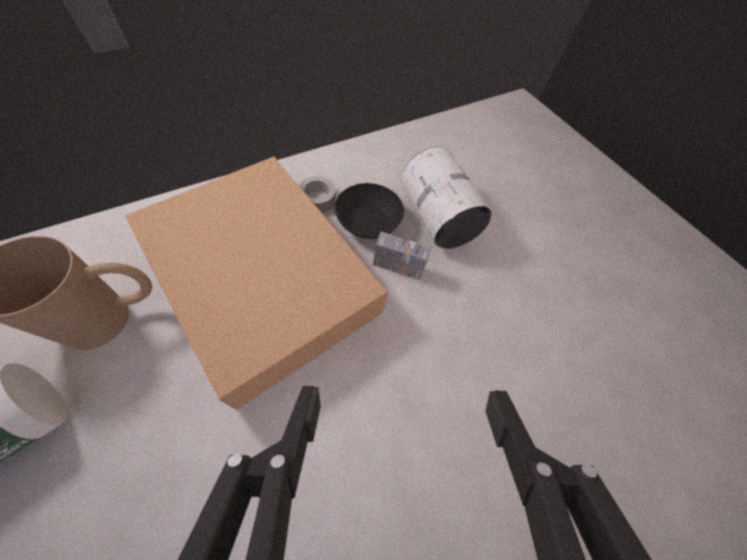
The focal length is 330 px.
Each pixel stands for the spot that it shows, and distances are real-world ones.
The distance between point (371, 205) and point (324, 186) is 2.7 inches.
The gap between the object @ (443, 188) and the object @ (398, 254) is 0.9 inches.
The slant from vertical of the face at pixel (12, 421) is 40°.
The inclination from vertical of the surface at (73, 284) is 2°.
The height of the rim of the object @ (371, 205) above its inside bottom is 1.0 inches.
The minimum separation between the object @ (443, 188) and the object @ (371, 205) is 0.5 inches.
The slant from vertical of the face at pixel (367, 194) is 35°.
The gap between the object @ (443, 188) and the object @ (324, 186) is 3.4 inches.
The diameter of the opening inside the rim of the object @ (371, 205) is 3.3 inches.
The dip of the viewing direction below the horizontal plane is 60°.
